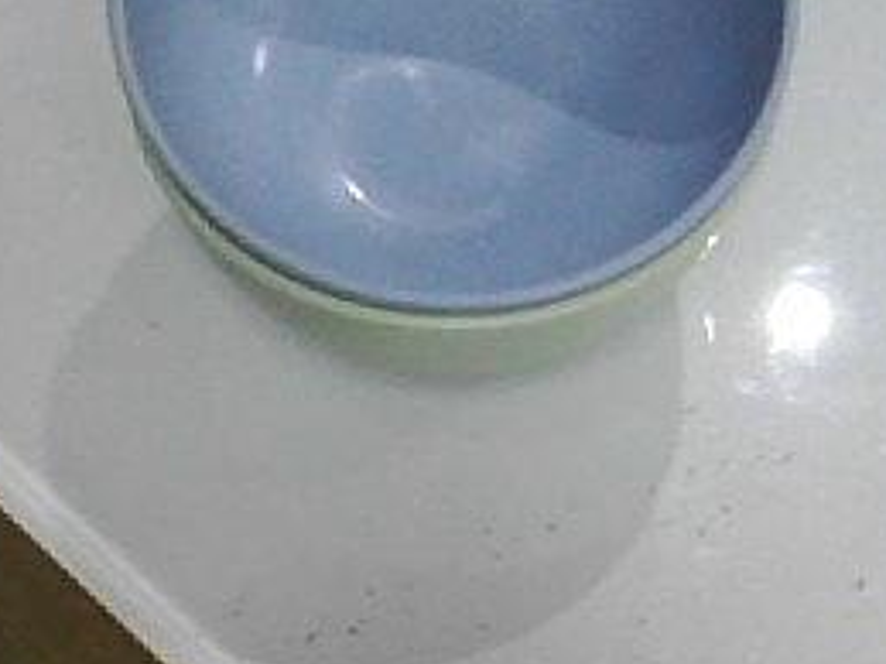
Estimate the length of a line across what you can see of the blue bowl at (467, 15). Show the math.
Physical span: about 13.3 cm
Edge pixels: (111, 15), (785, 15)
Span in pixels = 785 - 111 = 674 px
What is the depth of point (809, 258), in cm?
38.9
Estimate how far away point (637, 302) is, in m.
0.337
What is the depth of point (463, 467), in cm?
36.7
